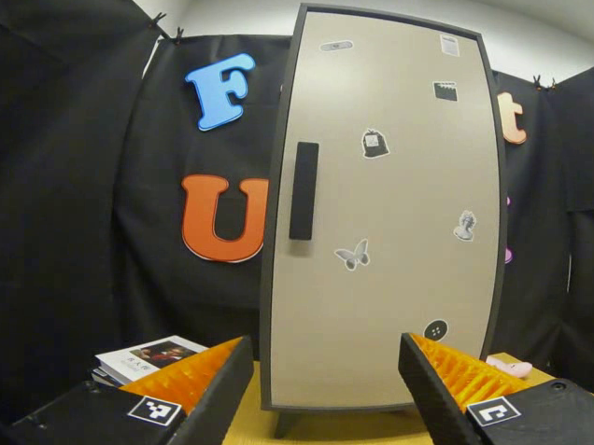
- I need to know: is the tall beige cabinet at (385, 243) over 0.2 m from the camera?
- yes
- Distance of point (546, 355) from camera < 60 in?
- yes
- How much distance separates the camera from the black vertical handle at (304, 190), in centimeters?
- approximately 39.8 cm
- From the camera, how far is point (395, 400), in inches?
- approximately 15.6 in
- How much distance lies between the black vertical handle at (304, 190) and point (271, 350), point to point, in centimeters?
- approximately 27.1 cm
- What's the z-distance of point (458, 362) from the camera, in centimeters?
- approximately 10.7 cm
